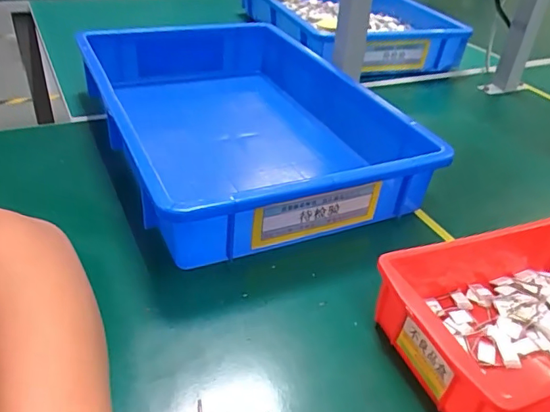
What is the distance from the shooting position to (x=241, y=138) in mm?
580

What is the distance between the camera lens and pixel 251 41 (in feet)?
2.215

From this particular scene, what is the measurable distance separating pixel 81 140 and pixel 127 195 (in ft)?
0.369

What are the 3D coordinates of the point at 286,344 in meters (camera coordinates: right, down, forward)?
(0.008, 0.102, 0.361)

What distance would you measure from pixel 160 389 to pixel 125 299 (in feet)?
0.267

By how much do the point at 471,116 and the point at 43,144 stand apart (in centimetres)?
60.1

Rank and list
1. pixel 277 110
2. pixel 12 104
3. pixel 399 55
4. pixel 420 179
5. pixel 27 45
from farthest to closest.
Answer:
pixel 12 104 > pixel 27 45 > pixel 399 55 > pixel 277 110 > pixel 420 179

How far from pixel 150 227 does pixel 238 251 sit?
81mm

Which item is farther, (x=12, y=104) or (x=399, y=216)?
(x=12, y=104)

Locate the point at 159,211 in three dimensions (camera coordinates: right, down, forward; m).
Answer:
(-0.085, 0.004, 0.363)

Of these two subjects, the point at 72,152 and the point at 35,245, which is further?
the point at 72,152

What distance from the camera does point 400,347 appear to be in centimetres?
35.8

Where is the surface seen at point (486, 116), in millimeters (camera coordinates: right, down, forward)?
(324, -137, 755)

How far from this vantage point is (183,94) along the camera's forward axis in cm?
68.1

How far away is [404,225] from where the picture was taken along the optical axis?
1.635 feet

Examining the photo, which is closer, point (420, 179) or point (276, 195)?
point (276, 195)

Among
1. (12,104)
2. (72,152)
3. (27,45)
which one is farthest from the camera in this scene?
(12,104)

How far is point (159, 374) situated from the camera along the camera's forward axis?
33.3cm

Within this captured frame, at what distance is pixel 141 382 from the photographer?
327 mm

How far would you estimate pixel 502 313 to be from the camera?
391 millimetres

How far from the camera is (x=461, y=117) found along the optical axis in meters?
0.755

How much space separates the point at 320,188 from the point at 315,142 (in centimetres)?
20.7

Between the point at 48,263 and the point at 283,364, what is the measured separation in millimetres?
170
